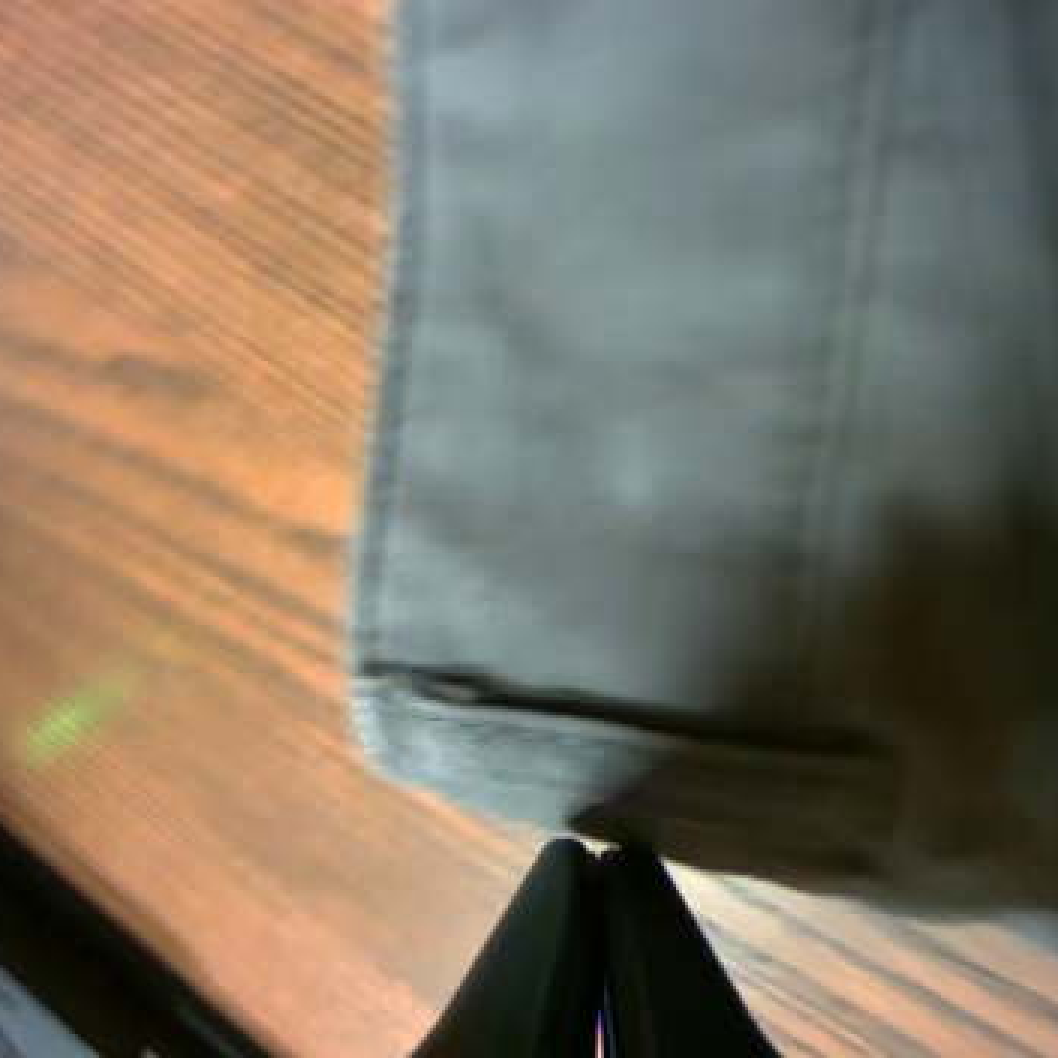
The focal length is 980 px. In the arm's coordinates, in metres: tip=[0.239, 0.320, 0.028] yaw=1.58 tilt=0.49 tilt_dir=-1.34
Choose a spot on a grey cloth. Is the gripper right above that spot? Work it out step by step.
Grey cloth: pixel (915, 299)
Going straight down, the gripper lands at: (721, 699)
Error right in the picture ≈ 0.016 m
Error up in the picture ≈ 0.054 m
Picture right, in the arm's axes = (cos(yaw), sin(yaw)) = (cos(1.58), sin(1.58)) = (-0.009, 1.000)
Picture up, in the arm's axes = (-sin(yaw), cos(yaw)) = (-1.000, -0.009)
Move = error right * picture right + error up * picture up = 0.016 * (-0.009, 1.000) + 0.054 * (-1.000, -0.009) = (-0.054, 0.016) m
New position = tip + move = (0.239, 0.320) + (-0.054, 0.016) = (0.185, 0.336) m
Length of the move = sqrt((-0.054)^2 + 0.016^2) = 0.056 m
Lined up (within 0.02 m)? 0.056 >= 0.02, so no
